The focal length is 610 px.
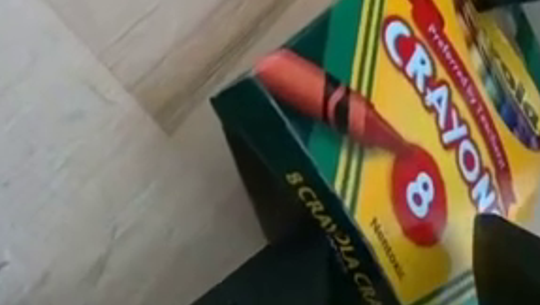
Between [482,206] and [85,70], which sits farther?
[482,206]

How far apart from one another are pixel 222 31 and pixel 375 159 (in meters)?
0.034

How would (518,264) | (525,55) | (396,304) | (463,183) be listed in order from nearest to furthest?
(518,264)
(396,304)
(463,183)
(525,55)

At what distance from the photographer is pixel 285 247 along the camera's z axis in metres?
0.090

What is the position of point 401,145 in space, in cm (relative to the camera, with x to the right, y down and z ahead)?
(2.5, -0.1, 11.1)

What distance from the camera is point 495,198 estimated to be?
131 millimetres

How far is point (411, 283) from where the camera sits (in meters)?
0.104

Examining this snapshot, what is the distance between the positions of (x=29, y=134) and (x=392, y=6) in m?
0.071

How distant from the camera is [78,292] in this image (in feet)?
0.280

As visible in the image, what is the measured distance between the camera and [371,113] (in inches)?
4.22

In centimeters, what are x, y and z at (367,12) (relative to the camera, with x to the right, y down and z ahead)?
(1.9, -2.7, 11.4)

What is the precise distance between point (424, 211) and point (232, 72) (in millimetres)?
43

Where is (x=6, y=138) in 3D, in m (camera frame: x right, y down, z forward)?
(-0.033, -0.002, 0.081)

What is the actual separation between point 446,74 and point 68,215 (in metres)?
0.082

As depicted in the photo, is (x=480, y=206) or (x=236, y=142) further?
(x=480, y=206)

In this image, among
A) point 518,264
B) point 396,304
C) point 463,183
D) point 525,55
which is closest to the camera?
point 518,264

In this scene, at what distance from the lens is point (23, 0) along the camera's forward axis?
3.30 inches

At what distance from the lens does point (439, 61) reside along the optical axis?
0.127 metres

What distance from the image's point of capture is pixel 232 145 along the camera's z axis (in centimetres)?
10.2

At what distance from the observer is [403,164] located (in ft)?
0.362

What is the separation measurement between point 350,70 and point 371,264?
34mm

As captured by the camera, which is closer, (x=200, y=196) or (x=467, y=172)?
(x=200, y=196)
